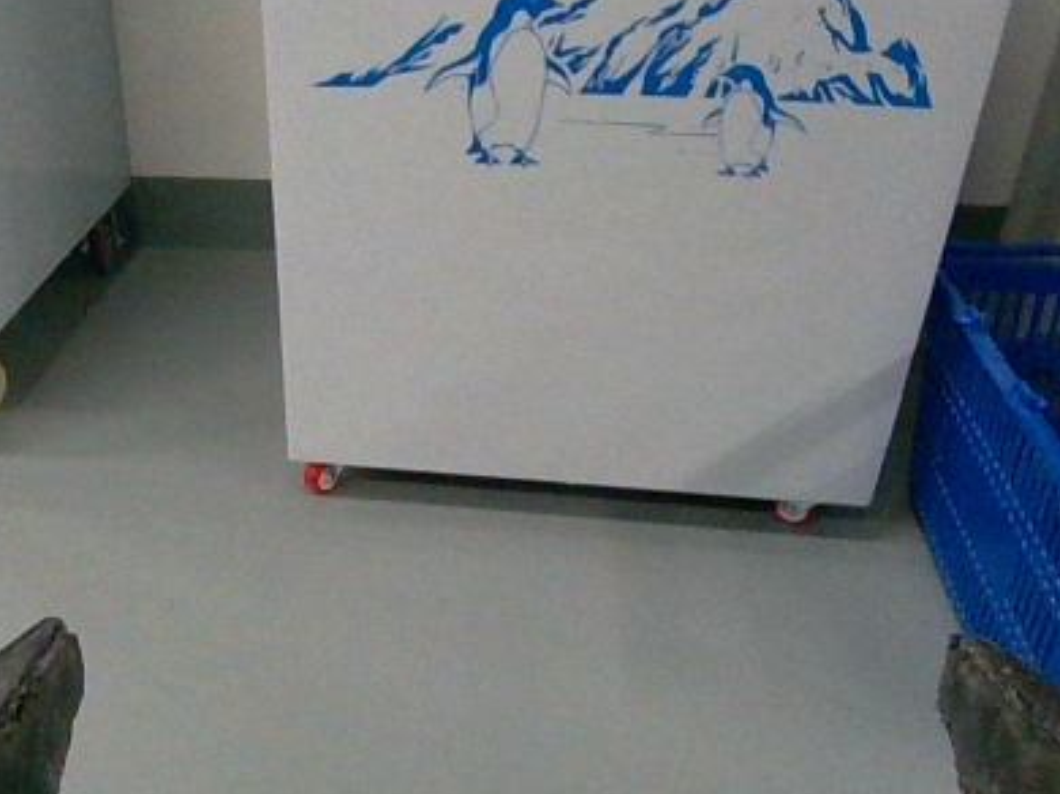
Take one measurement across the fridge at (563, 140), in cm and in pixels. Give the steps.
Real size: about 48.4 cm
Endpoints: (270, 140), (971, 140)
Size in the image = 971 - 270 = 701 px
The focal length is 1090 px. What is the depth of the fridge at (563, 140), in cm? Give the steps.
Depth = focal length * real size / size in the image = 1090 * 48.4 / 701 = 75.3 cm
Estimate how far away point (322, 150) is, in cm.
78.3
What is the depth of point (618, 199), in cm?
77.4
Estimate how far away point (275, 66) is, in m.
0.757
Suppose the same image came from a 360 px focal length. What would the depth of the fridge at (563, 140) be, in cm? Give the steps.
Depth = focal length * real size / size in the image = 360 * 48.4 / 701 = 24.9 cm
